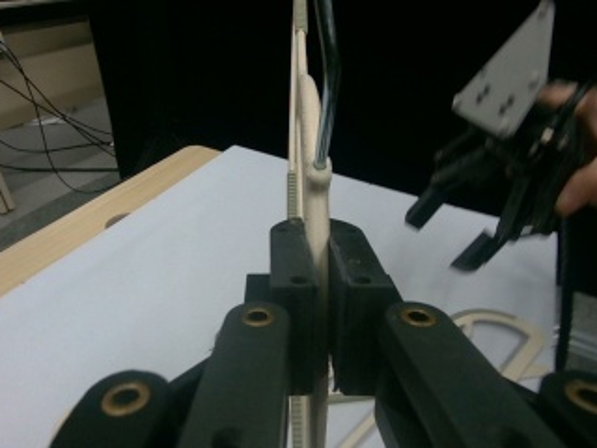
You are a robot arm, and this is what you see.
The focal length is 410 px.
(1) Estimate the true distance between the surface at [81, 254] and the surface at [387, 379]. In millimetres, please.
Solution: ~471 mm
(2) Estimate the true distance between the surface at [45, 232] and the surface at [461, 159]. In millimetres, please.
Solution: ~512 mm
(3) Estimate the true distance between the surface at [56, 174] and the surface at [583, 350]. In millimetres, please.
Solution: ~2162 mm
(4) Is the surface at [45, 232] at less than 340 mm from the camera?
Solution: no
